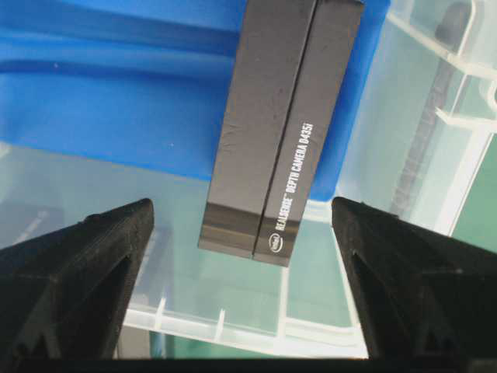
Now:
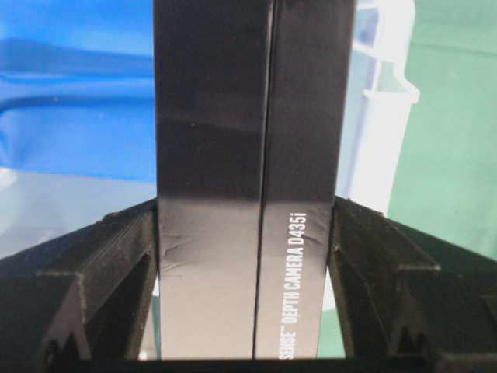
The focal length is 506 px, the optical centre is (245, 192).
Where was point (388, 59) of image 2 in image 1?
[477, 73]
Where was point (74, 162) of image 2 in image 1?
[75, 140]
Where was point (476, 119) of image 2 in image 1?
out of view
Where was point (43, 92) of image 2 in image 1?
[42, 58]
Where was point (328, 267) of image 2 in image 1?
moved
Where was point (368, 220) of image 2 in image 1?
on the gripper
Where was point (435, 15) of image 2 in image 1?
out of view
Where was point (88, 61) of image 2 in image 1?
[97, 25]
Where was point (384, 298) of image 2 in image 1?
on the gripper
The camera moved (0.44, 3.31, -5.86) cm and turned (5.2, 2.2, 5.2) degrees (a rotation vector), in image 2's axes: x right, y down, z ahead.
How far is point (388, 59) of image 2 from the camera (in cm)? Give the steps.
Same point in image 1: (477, 73)
Lens distortion: small
Without the rotation = (477, 73) rotated by (-5.2, -2.2, -5.2) degrees = (441, 103)
Disparity in x = 441 - 388 = 53 px
Pixels from centre = 441 - 245 = 196 px
Depth = (focal length * move right - pixels from centre * move ahead) / disparity = (506 * 0.44 - 196 * (-5.86)) / 53 = (222.64 - (-1148.56)) / 53 = 1371.2 / 53 = 25.9 cm
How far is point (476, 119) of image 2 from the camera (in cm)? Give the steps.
Same point in image 1: out of view, so can't triangulate
Estimated depth ≈ 42.8 cm
